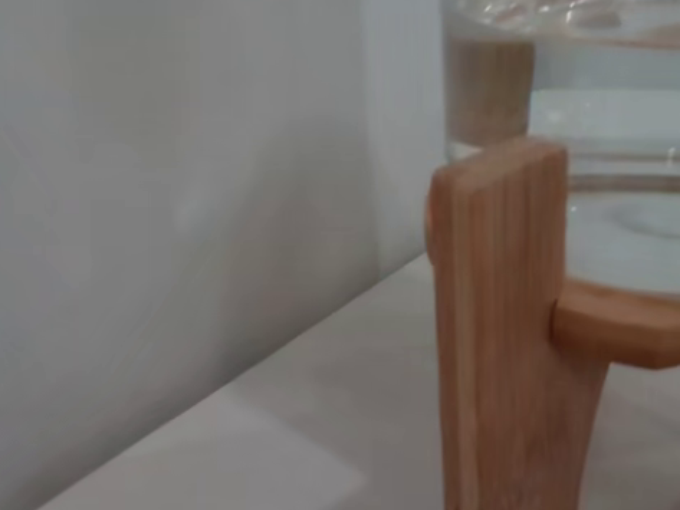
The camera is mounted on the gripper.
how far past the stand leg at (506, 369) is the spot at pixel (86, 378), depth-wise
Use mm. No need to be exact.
112 mm.
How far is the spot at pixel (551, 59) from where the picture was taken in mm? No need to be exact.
209 mm.
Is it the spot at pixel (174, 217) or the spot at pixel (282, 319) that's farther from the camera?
The spot at pixel (282, 319).
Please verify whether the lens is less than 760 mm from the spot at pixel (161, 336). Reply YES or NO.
YES.
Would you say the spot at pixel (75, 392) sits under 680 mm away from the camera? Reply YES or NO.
YES.
